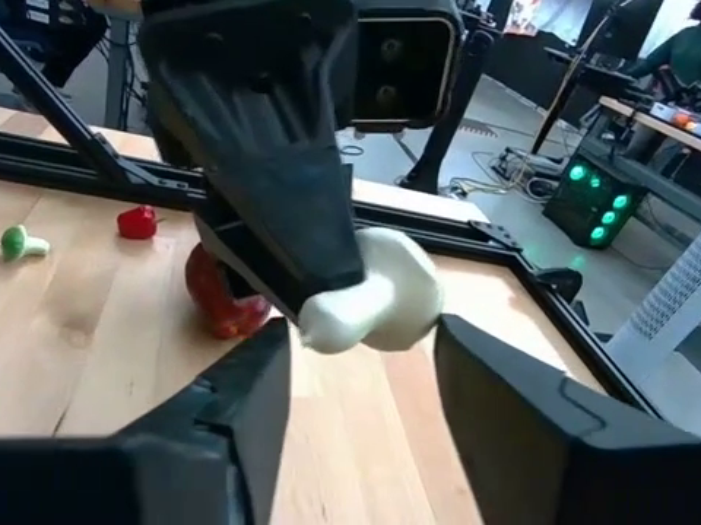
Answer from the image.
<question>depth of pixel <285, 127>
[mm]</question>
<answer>118</answer>
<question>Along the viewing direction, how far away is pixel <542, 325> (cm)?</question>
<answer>54.5</answer>
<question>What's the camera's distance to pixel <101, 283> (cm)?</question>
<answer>37.5</answer>
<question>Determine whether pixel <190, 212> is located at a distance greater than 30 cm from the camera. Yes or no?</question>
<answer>yes</answer>
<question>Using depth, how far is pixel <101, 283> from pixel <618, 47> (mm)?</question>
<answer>4277</answer>
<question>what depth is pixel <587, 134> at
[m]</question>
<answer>3.716</answer>
